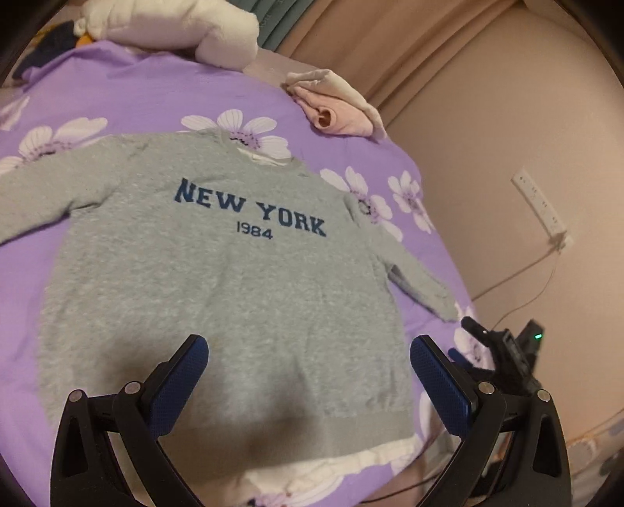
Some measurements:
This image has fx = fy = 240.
What's the range from the camera to the spot at pixel (149, 164)?
1) 239 mm
2) 486 mm
1
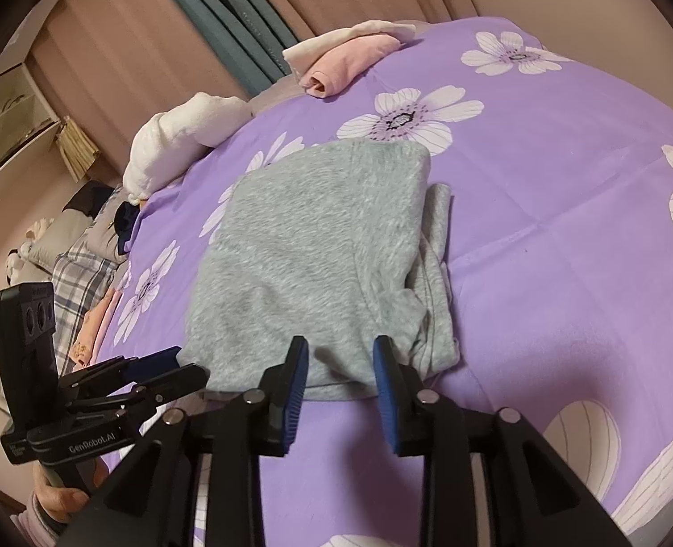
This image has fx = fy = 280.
What's the range from the camera to the spot at pixel (142, 396)?
1) 29 mm
2) 14 mm
3) 119 mm
4) 58 mm
3
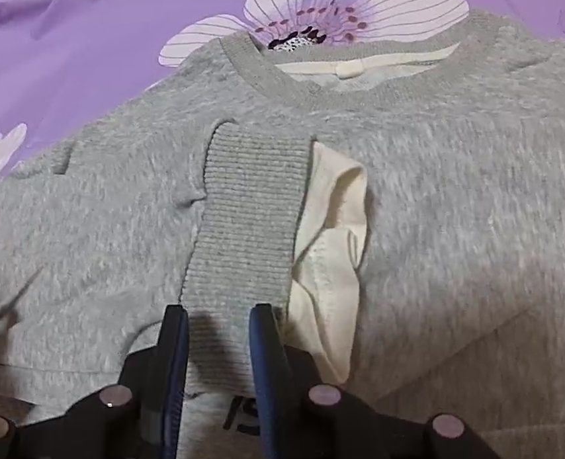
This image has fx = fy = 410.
What's the range from the camera to the spot at pixel (139, 374)?
1) 89 mm
2) 59 mm
1
